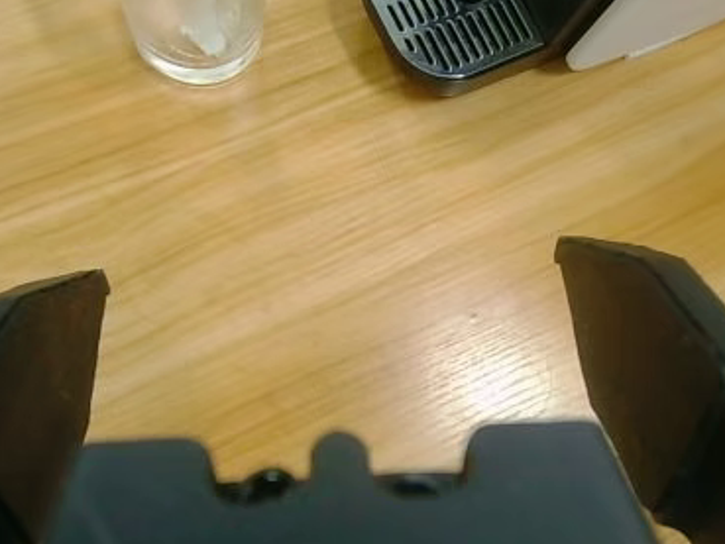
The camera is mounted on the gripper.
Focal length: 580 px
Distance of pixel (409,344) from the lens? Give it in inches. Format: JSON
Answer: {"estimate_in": 11.3}
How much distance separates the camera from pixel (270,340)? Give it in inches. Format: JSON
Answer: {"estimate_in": 10.7}
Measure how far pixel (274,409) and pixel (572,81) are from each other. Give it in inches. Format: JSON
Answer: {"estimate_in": 9.5}
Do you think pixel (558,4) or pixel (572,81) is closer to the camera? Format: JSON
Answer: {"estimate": "pixel (558,4)"}
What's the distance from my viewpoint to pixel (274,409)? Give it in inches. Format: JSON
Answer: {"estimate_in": 10.4}
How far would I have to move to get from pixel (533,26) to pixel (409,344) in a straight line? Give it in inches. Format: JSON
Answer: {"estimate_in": 6.8}
